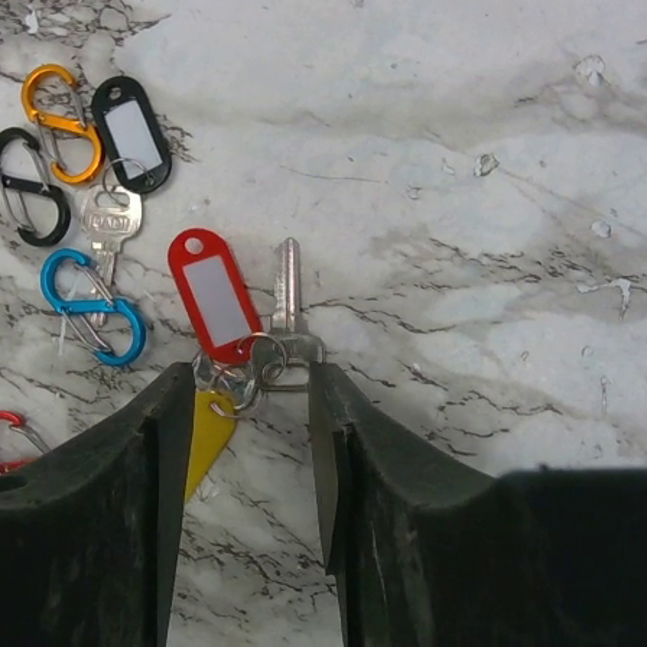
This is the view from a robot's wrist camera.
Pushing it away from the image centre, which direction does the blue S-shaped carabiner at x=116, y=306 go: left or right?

Left.

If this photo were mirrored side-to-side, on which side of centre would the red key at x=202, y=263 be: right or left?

Right.

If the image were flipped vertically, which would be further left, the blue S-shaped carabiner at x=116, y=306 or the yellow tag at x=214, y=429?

The blue S-shaped carabiner.

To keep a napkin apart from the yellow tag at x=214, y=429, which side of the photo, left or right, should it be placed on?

Right.

